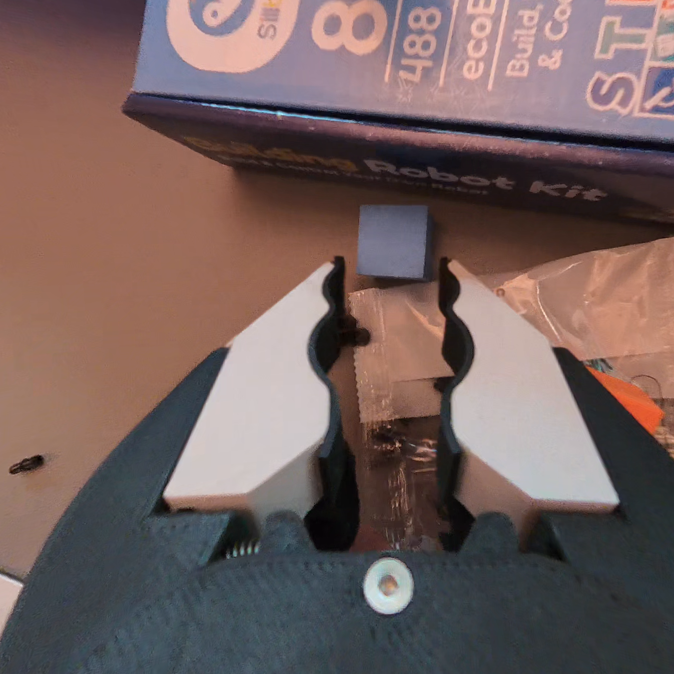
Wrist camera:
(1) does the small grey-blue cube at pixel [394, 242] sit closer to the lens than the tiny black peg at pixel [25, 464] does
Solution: Yes
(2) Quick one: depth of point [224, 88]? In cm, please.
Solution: 12.0
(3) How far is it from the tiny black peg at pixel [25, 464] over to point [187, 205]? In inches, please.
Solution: 6.1
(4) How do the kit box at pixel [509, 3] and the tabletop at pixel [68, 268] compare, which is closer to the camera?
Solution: kit box
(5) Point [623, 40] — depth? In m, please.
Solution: 0.081
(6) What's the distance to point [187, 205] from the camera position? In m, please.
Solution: 0.194
